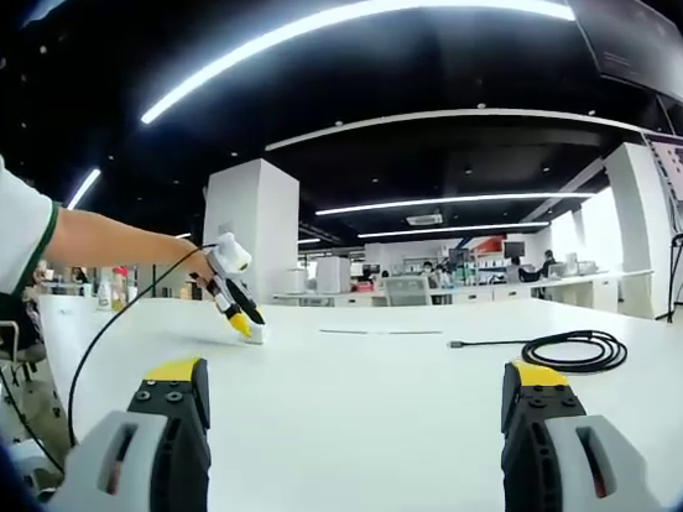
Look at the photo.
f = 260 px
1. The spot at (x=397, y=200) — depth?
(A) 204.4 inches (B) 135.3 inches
(A)
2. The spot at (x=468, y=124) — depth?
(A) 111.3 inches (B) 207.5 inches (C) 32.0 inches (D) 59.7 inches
(A)
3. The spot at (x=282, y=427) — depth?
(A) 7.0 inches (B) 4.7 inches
(A)
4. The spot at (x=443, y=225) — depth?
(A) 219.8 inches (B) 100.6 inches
(A)
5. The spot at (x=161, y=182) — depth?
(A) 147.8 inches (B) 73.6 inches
(A)
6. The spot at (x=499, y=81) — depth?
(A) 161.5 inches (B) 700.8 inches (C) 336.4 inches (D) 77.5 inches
(D)
